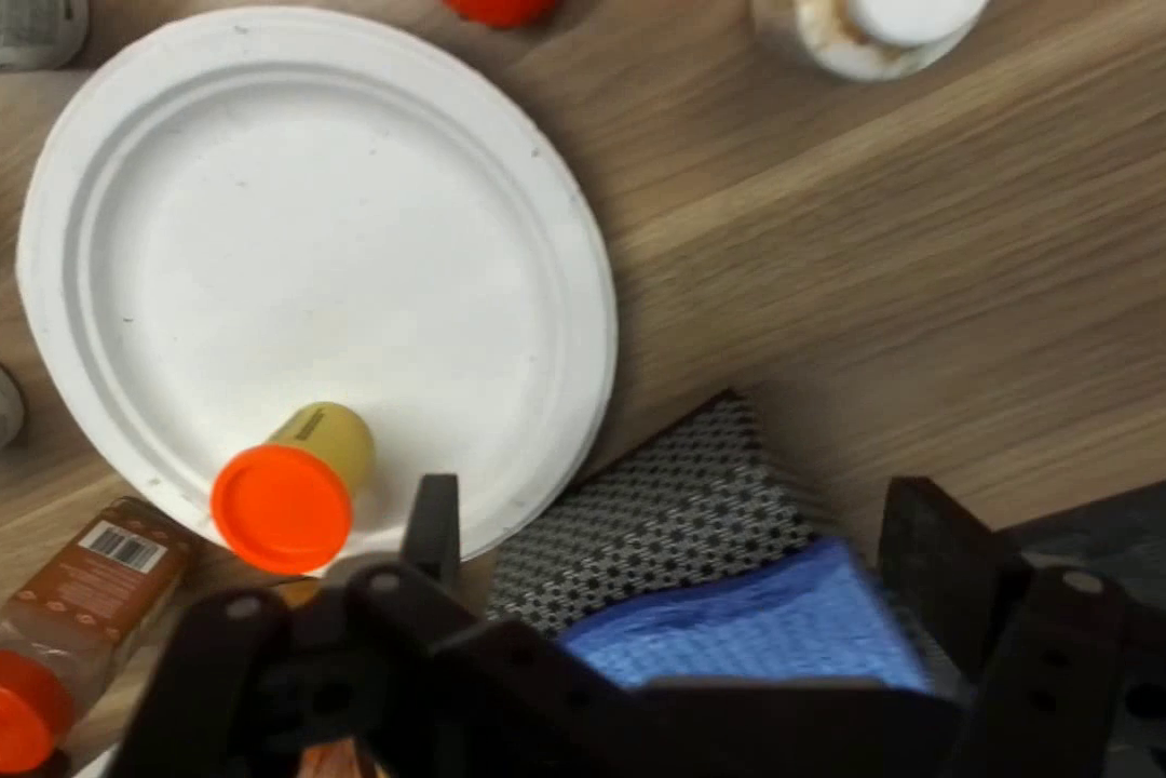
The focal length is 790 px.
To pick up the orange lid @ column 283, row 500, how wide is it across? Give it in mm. about 49 millimeters
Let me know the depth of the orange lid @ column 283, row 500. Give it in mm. about 277 millimeters
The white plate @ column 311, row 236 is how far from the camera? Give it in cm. about 29.1 centimeters
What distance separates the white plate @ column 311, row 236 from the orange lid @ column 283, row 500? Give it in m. about 0.097 meters
